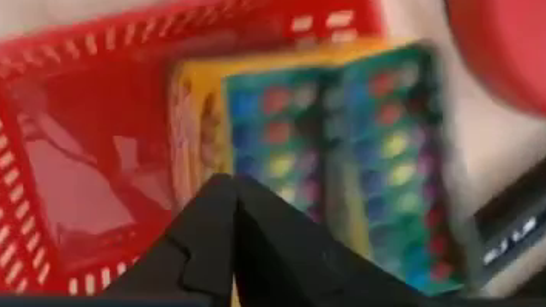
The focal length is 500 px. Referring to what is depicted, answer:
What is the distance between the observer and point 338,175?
0.414ft

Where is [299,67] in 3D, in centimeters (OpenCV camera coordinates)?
(0.6, -2.1, 12.0)

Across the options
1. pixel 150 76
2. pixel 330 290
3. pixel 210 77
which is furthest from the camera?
pixel 150 76

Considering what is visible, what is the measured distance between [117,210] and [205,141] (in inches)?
3.70

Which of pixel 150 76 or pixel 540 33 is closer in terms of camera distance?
pixel 150 76

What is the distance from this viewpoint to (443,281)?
0.144 metres

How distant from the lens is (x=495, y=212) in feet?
0.885

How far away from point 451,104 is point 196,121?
15.9 centimetres

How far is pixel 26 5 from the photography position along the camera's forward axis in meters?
0.182

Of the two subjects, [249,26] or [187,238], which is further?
[249,26]

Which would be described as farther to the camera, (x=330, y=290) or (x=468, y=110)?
(x=468, y=110)

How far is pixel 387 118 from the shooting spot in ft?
0.420

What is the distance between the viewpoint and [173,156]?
20.1 centimetres

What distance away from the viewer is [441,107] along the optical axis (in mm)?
130

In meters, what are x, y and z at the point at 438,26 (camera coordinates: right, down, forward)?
(0.077, -0.060, 0.246)

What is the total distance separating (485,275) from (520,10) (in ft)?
0.409

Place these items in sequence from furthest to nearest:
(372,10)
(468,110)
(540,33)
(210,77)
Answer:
(468,110) > (540,33) > (372,10) > (210,77)

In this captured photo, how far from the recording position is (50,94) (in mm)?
189

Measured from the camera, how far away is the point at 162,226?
21.8cm

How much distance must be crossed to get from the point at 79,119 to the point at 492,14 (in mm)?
181

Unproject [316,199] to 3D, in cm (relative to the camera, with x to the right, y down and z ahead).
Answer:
(1.0, 1.1, 12.8)

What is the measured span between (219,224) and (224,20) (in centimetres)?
13.3

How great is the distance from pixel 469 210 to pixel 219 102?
19.6cm
